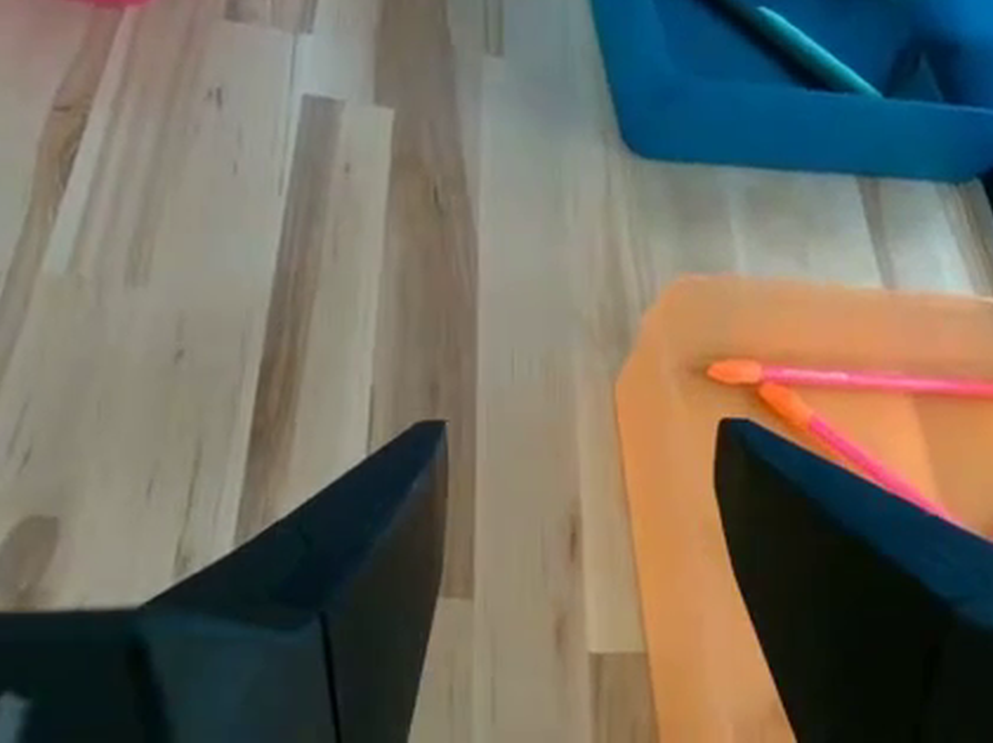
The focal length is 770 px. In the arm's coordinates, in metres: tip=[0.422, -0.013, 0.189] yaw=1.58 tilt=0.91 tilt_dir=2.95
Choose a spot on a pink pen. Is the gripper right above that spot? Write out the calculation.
Pink pen: pixel (744, 373)
Where the gripper would land: (415, 638)
Error right in the image ~ 0.142 m
Error up in the image ~ 0.118 m
Image right, in the arm's axes = (cos(yaw), sin(yaw)) = (cos(1.58), sin(1.58)) = (-0.009, 1.000)
Image up, in the arm's axes = (-sin(yaw), cos(yaw)) = (-1.000, -0.009)
Move = error right * image right + error up * image up = 0.142 * (-0.009, 1.000) + 0.118 * (-1.000, -0.009) = (-0.119, 0.141) m
Target = tip + move = (0.422, -0.013) + (-0.119, 0.141) = (0.303, 0.128) m
Distance to move = sqrt((-0.119)**2 + 0.141**2) = 0.185 m
Lined up (within 0.02 m)? 0.185 >= 0.02, so no
